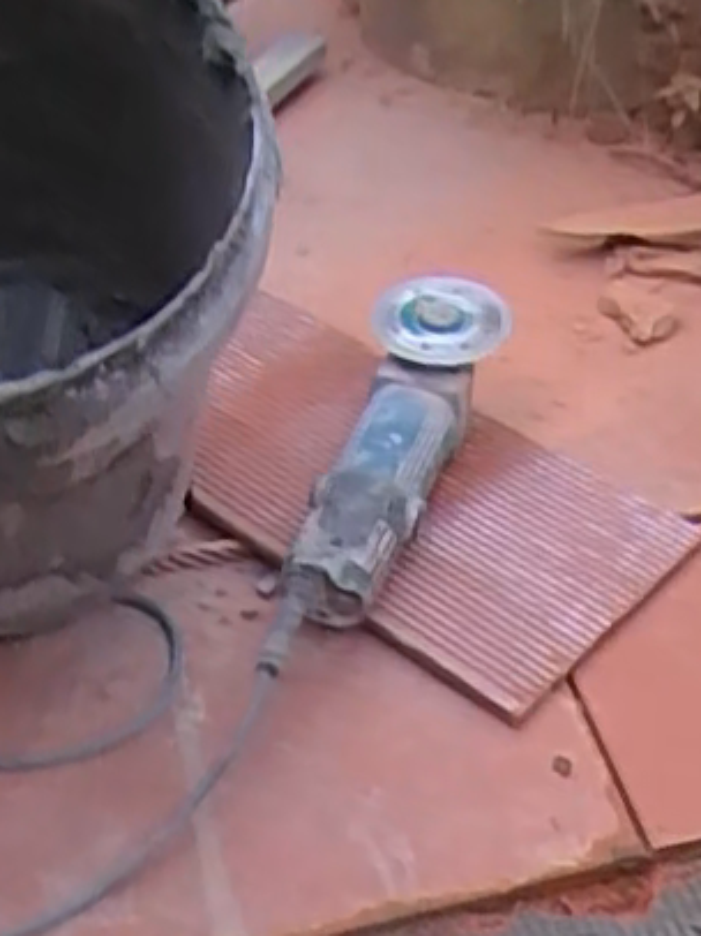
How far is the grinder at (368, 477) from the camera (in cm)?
84.7
